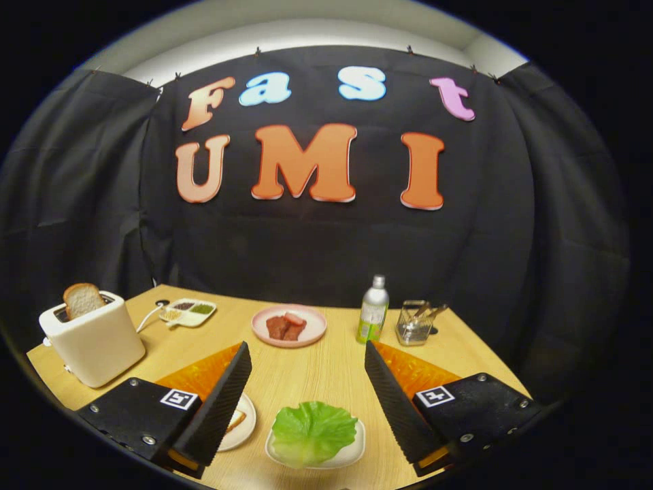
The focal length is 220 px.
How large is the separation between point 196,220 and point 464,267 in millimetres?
1137

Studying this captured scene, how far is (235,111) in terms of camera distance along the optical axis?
29.03 inches

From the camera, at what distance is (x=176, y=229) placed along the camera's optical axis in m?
0.902

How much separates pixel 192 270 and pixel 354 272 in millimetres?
756

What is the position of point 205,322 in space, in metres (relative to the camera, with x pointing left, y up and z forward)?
(0.347, -0.257, 0.539)

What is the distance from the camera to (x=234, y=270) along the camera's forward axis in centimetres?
86.7

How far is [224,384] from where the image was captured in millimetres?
79

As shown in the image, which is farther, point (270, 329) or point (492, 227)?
point (492, 227)

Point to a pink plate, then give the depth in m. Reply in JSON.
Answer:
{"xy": [289, 326], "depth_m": 0.536}

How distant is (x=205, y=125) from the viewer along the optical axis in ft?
2.514

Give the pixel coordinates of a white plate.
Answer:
(243, 425)

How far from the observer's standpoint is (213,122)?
29.89 inches

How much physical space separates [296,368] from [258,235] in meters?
0.582

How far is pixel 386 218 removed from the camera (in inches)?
29.60

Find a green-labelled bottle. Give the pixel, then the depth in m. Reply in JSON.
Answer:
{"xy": [373, 312], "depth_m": 0.476}

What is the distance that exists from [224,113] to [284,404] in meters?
1.148

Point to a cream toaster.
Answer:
[95,340]

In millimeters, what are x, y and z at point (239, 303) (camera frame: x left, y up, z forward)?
(299, -230, 703)

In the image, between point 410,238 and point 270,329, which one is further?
point 410,238

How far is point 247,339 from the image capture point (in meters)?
0.487

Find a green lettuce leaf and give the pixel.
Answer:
[313, 430]

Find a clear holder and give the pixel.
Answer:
(415, 322)
